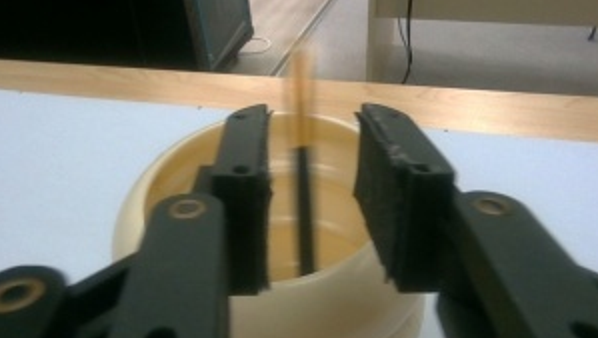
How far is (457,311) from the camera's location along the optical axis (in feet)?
0.248

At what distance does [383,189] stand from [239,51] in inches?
84.14

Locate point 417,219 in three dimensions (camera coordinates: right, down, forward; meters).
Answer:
(0.021, 0.009, 0.080)

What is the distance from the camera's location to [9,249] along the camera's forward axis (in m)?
0.256

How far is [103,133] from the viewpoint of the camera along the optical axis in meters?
0.350

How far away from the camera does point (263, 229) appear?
82mm

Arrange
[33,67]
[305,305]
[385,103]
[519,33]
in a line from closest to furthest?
[305,305] → [385,103] → [33,67] → [519,33]

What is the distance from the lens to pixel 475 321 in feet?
0.236

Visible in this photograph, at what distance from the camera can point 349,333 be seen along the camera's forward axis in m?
0.113

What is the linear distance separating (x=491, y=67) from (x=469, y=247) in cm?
200.2

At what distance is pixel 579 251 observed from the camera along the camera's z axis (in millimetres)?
229

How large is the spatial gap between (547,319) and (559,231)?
0.220m

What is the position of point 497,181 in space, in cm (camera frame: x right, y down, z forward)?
(12.3, 0.7, 27.4)

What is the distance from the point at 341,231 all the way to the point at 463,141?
155mm

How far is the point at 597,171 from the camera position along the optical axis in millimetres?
275

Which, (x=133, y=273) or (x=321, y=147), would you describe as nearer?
(x=133, y=273)

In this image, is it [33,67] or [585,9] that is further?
[585,9]

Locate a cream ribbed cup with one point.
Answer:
[321,327]
